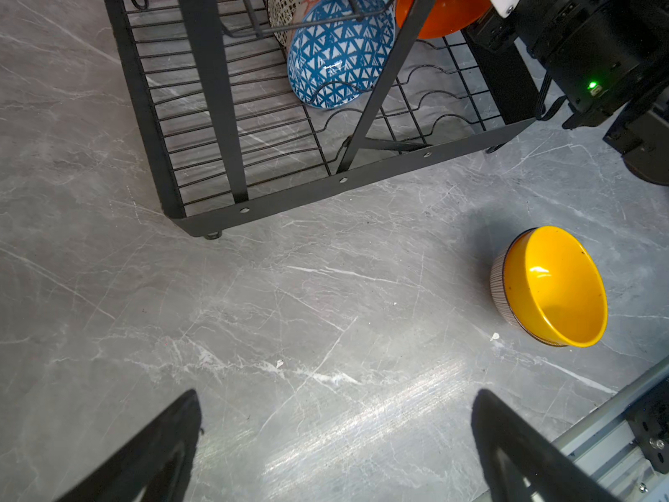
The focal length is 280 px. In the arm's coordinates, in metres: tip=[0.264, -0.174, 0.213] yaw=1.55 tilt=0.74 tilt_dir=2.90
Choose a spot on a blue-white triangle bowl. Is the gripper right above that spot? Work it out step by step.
Blue-white triangle bowl: pixel (340, 56)
Spot straight below the gripper: (301, 351)
Gap right in the picture: about 0.033 m
Gap up in the picture: about 0.312 m
Picture right, in the arm's axes = (cos(yaw), sin(yaw)) = (cos(1.55), sin(1.55)) = (0.021, 1.000)
Picture up, in the arm's axes = (-sin(yaw), cos(yaw)) = (-1.000, 0.021)
Move = gap right * picture right + gap up * picture up = 0.033 * (0.021, 1.000) + 0.312 * (-1.000, 0.021) = (-0.311, 0.040) m
New position = tip + move = (0.264, -0.174) + (-0.311, 0.040) = (-0.047, -0.134) m
Distance to move = sqrt((-0.311)^2 + 0.040^2) = 0.314 m
Lined up (within 0.02 m)? 0.314 >= 0.02, so no
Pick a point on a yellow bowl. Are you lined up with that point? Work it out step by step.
Yellow bowl: pixel (555, 287)
Spot straight below the gripper: (301, 351)
Gap right in the picture: about 0.277 m
Gap up in the picture: about 0.062 m
Picture right, in the arm's axes = (cos(yaw), sin(yaw)) = (cos(1.55), sin(1.55)) = (0.021, 1.000)
Picture up, in the arm's axes = (-sin(yaw), cos(yaw)) = (-1.000, 0.021)
Move = gap right * picture right + gap up * picture up = 0.277 * (0.021, 1.000) + 0.062 * (-1.000, 0.021) = (-0.056, 0.278) m
New position = tip + move = (0.264, -0.174) + (-0.056, 0.278) = (0.208, 0.104) m
Distance to move = sqrt((-0.056)^2 + 0.278^2) = 0.284 m
Lined up (within 0.02 m)? 0.284 >= 0.02, so no
